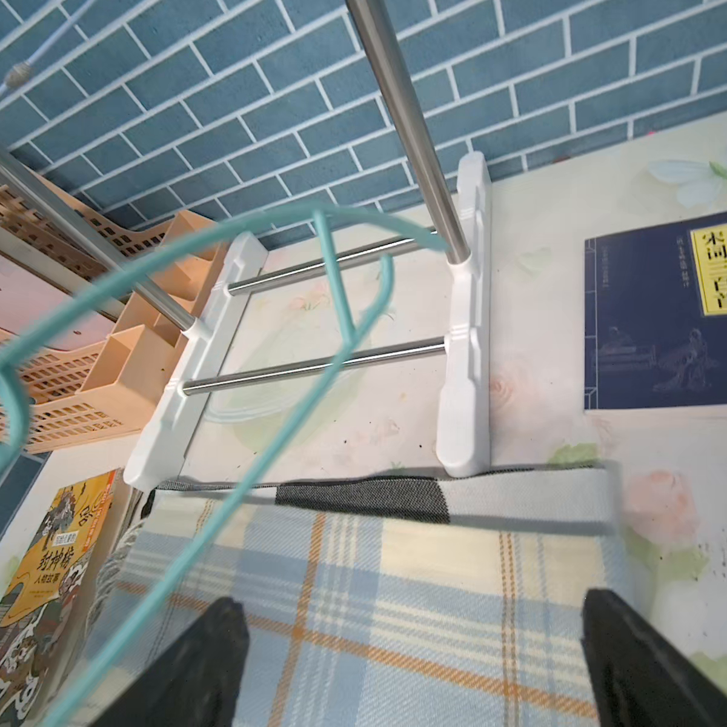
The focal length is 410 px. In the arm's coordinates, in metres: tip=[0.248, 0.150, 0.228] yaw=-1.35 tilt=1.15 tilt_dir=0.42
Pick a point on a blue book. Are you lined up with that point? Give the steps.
Blue book: pixel (682, 326)
Going straight down, the gripper lands at: (540, 670)
Error right in the image ≈ 0.150 m
Error up in the image ≈ 0.214 m
Image right, in the arm's axes = (cos(yaw), sin(yaw)) = (cos(-1.35), sin(-1.35)) = (0.219, -0.976)
Image up, in the arm's axes = (-sin(yaw), cos(yaw)) = (0.976, 0.219)
Move = error right * image right + error up * image up = 0.150 * (0.219, -0.976) + 0.214 * (0.976, 0.219) = (0.242, -0.100) m
Target = tip + move = (0.248, 0.150) + (0.242, -0.100) = (0.490, 0.050) m
Distance to move = sqrt(0.242^2 + (-0.100)^2) = 0.262 m
Lined up (within 0.02 m)? 0.262 >= 0.02, so no
